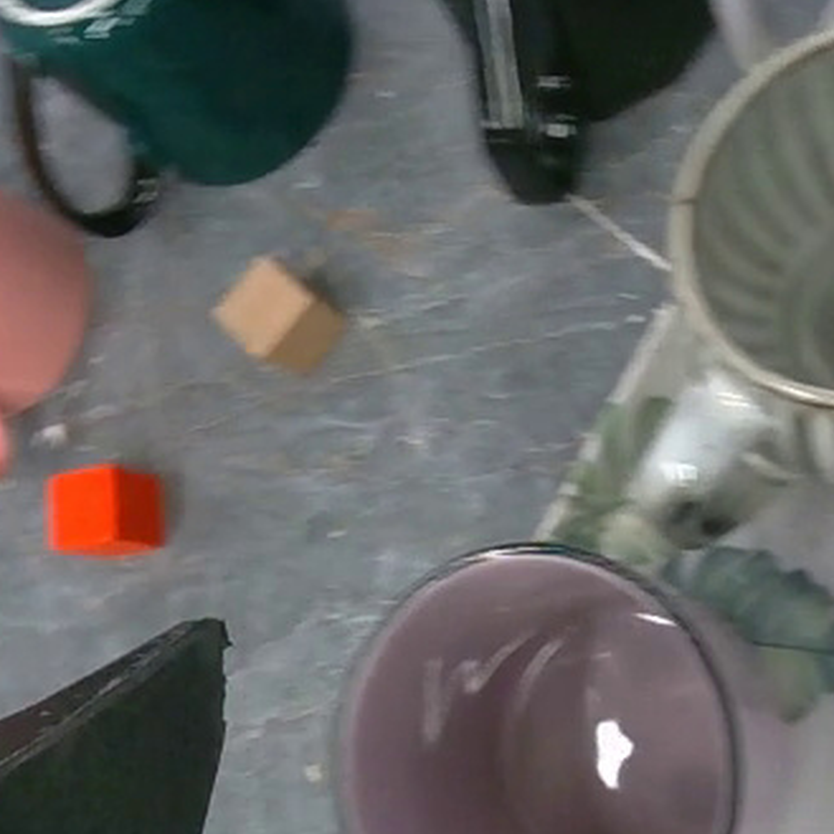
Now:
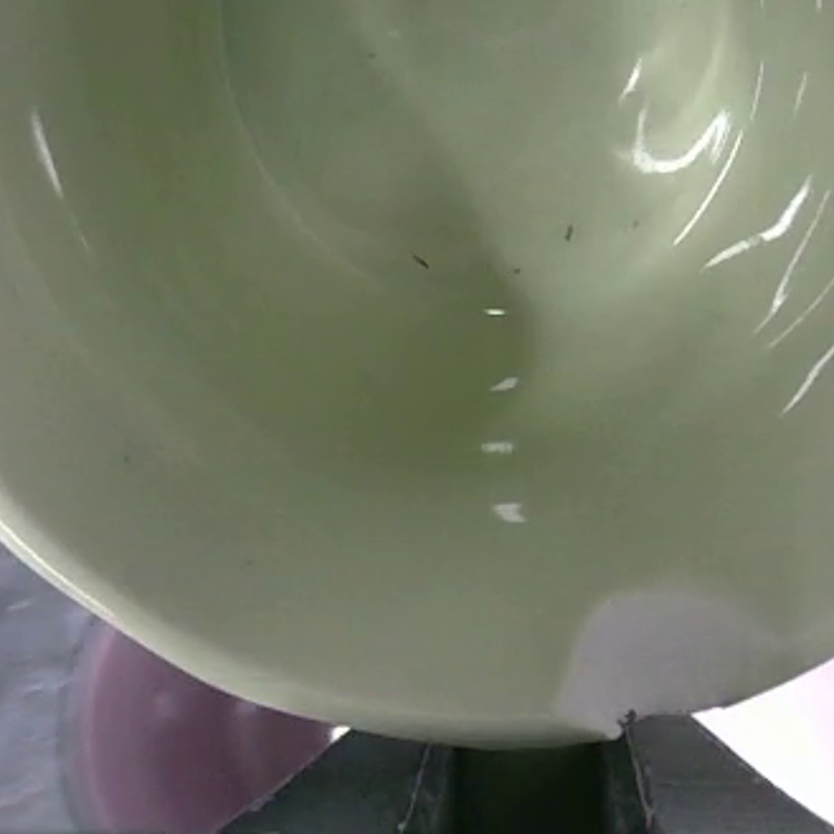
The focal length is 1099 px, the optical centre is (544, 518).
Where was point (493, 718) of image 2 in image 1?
moved
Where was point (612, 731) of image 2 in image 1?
on the gripper
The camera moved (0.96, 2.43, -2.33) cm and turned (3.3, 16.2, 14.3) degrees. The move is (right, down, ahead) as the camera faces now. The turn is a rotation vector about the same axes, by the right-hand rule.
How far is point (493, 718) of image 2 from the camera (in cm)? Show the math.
Match in image 1: it moved, so can't triangulate
Depth ~ 9.9 cm
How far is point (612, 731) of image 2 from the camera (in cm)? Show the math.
Match in image 1: it moves with the camera, so can't triangulate
Depth ~ 10.2 cm
